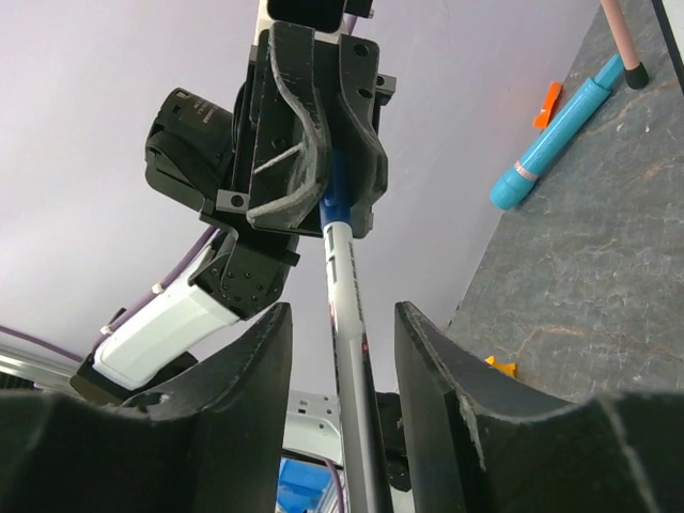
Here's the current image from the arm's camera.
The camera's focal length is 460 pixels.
depth reading for the surface at 475,291	70.4 cm
which farther the surface at 268,72 or the surface at 175,255	the surface at 175,255
sensor-to-surface at 400,180 distance	76.1 cm
